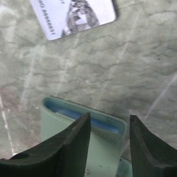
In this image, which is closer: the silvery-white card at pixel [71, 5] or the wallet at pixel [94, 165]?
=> The silvery-white card.
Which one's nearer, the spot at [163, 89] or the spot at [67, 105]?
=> The spot at [163, 89].
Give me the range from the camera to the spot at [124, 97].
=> 15.5cm.
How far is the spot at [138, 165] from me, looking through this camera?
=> 8.4cm.
